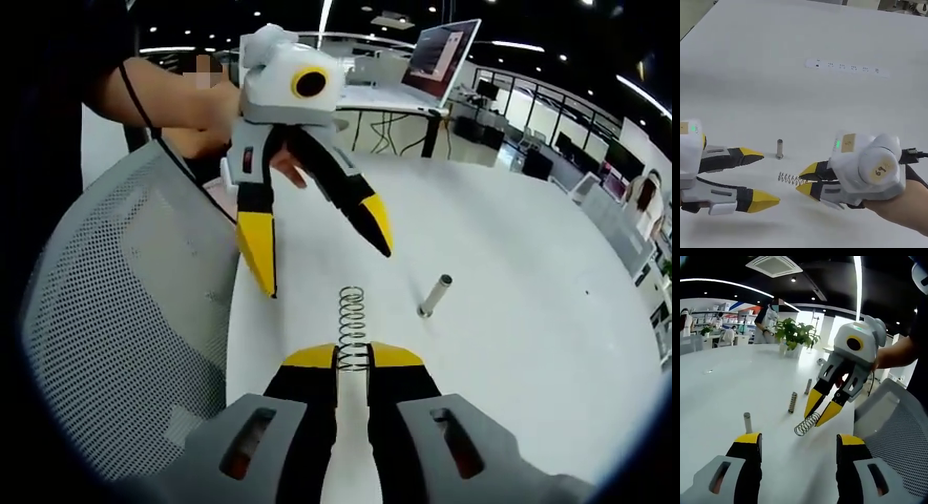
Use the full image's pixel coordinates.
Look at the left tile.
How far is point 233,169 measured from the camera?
12.0 centimetres

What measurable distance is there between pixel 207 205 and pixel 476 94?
5.311 metres

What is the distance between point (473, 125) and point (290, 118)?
5073 millimetres

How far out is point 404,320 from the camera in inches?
8.23

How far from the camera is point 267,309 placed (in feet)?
0.677

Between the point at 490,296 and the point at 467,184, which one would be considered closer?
the point at 490,296

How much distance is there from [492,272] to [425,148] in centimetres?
51.1

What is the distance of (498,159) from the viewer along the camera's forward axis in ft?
10.863

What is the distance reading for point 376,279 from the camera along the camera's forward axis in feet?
0.803

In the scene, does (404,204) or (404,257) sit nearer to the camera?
(404,257)

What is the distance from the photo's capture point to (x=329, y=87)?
5.31 inches

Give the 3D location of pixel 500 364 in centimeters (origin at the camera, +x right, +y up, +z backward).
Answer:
(16.3, -12.1, -16.9)

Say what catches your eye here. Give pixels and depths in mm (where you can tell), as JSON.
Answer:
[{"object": "laptop", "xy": [441, 63]}, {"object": "pin", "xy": [434, 295], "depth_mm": 190}, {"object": "spring", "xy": [352, 315]}]

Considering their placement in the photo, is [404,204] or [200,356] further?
[404,204]

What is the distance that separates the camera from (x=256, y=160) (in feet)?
0.427

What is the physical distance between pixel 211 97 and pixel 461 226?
15.41 inches

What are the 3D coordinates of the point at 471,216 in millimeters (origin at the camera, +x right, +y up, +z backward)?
(228, 59, -356)

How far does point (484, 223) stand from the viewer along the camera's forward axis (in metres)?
0.348
